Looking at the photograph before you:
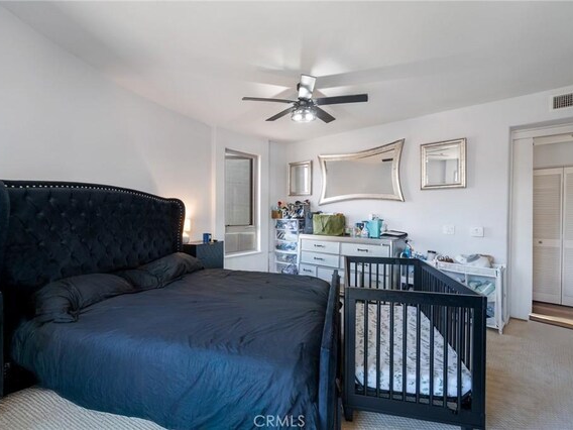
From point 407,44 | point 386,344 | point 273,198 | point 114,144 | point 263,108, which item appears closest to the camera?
point 386,344

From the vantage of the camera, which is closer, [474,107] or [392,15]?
[392,15]

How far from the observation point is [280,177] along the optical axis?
5.56 meters

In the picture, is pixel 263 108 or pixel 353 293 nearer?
pixel 353 293

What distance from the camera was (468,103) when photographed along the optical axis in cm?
359

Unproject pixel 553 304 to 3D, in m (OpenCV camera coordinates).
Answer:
(3.72, 1.25, 4.06)

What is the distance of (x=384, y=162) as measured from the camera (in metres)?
4.44

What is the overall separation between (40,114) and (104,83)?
79 centimetres

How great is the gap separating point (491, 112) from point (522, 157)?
0.67 metres

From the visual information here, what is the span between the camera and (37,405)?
181 centimetres

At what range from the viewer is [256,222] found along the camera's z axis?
5230mm

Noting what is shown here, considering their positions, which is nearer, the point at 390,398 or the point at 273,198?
the point at 390,398

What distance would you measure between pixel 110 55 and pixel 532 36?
347 centimetres

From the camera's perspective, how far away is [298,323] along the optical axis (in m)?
1.78

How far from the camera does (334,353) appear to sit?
1.40 m

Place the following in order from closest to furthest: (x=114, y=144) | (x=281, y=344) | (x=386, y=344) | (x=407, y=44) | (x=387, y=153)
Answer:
(x=281, y=344) < (x=386, y=344) < (x=407, y=44) < (x=114, y=144) < (x=387, y=153)

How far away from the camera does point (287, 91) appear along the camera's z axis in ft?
10.3

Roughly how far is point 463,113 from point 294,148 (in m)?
2.80

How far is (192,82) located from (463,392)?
3.39 metres

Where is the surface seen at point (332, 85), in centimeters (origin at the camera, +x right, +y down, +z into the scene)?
(48, -136, 298)

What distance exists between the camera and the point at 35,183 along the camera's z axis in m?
2.14

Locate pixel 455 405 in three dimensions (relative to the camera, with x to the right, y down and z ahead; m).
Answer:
(0.94, 1.07, 1.61)

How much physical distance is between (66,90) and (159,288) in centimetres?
198
